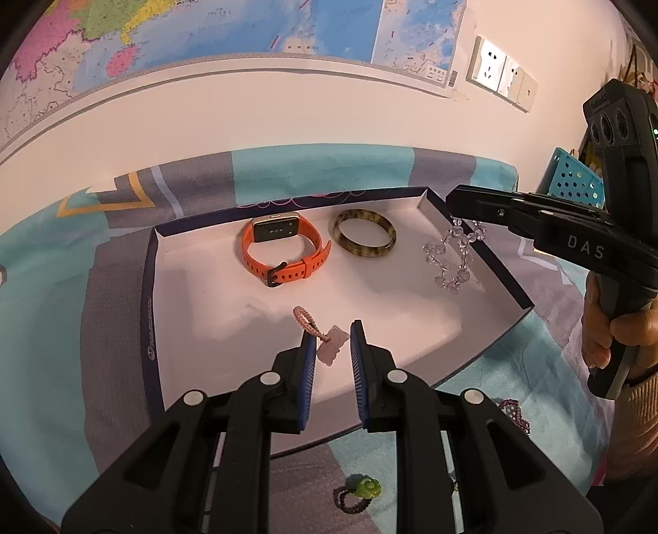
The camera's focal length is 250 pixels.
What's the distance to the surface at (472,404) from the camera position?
About 60 millimeters from the camera.
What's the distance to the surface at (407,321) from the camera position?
About 188 millimeters from the camera.
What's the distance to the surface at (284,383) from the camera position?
About 78 millimeters from the camera.
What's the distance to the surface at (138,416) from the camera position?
About 104 millimeters from the camera.
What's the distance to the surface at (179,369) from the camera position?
About 133 millimeters from the camera.
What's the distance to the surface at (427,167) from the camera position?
About 362 millimeters from the camera.
